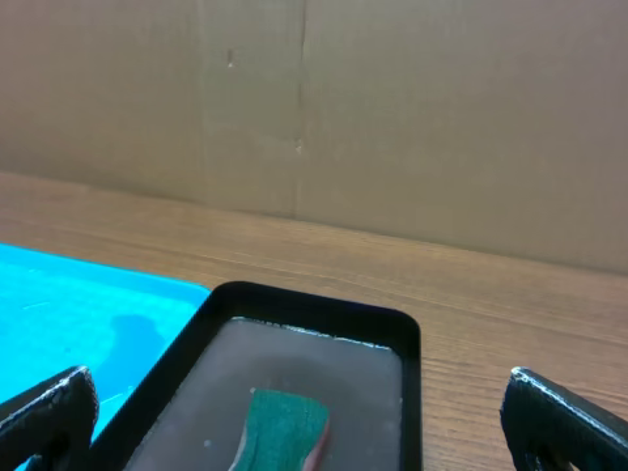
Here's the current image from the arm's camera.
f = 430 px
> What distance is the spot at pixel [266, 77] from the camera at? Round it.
About 57 cm.
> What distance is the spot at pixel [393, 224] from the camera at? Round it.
About 62 cm.
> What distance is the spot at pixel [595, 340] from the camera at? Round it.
About 44 cm.
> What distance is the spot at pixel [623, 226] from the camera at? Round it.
About 55 cm.
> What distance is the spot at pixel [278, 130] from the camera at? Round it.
About 60 cm.
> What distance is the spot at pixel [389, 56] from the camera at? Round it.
About 53 cm.
